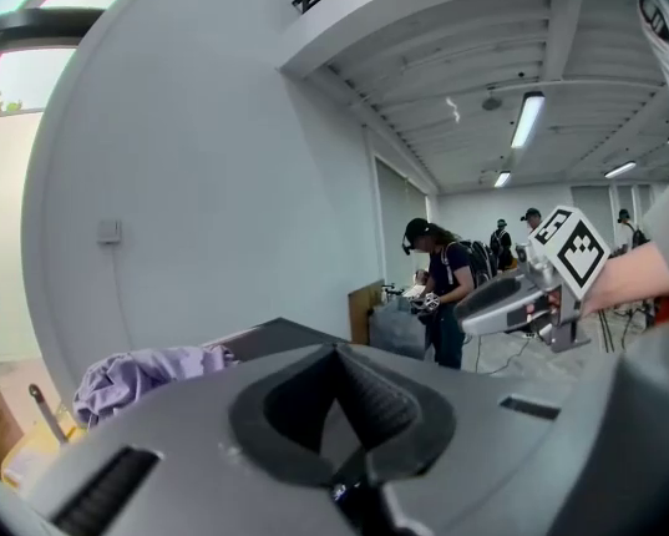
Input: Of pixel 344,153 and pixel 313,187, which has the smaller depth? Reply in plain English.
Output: Between pixel 344,153 and pixel 313,187, the one that comes first in depth is pixel 313,187.
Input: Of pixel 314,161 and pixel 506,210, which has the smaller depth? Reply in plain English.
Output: Between pixel 314,161 and pixel 506,210, the one that comes first in depth is pixel 314,161.
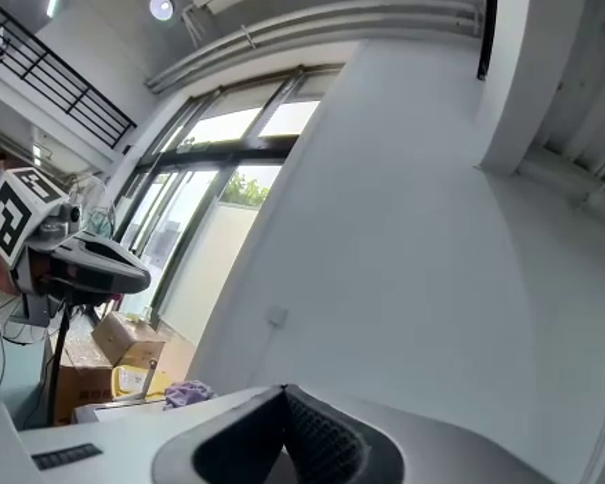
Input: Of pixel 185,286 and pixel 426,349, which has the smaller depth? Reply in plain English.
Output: Between pixel 185,286 and pixel 426,349, the one that comes first in depth is pixel 426,349.
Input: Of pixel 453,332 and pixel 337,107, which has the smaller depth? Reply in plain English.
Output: Between pixel 453,332 and pixel 337,107, the one that comes first in depth is pixel 453,332.
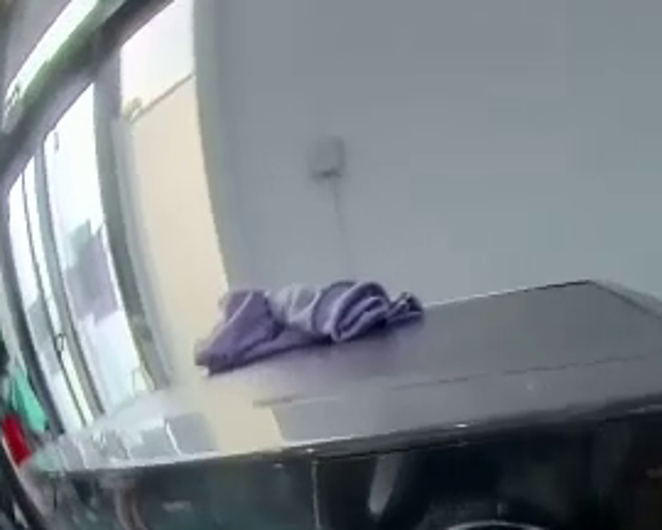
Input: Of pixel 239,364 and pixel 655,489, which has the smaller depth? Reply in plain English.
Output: Between pixel 239,364 and pixel 655,489, the one that comes first in depth is pixel 655,489.
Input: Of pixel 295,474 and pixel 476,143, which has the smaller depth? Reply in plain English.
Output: Between pixel 295,474 and pixel 476,143, the one that comes first in depth is pixel 295,474.
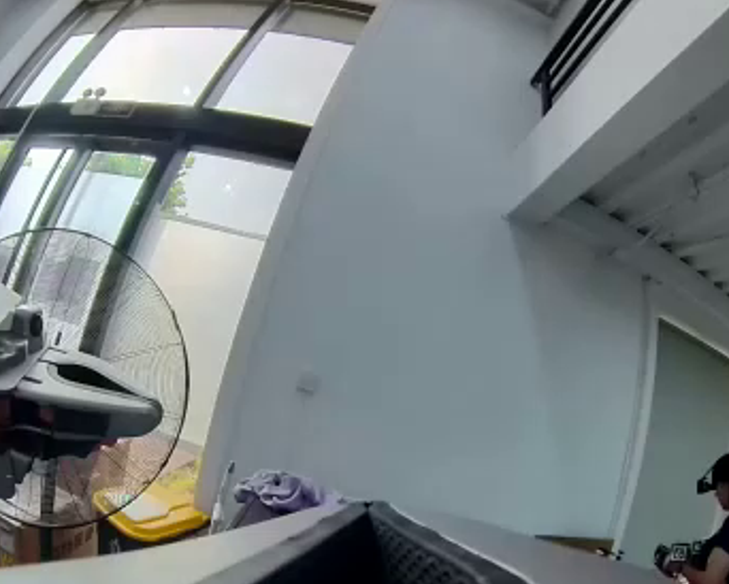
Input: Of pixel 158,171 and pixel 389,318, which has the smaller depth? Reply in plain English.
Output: Between pixel 158,171 and pixel 389,318, the one that comes first in depth is pixel 389,318.
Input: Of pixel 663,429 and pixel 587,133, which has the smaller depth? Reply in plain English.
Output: Between pixel 663,429 and pixel 587,133, the one that comes first in depth is pixel 587,133.
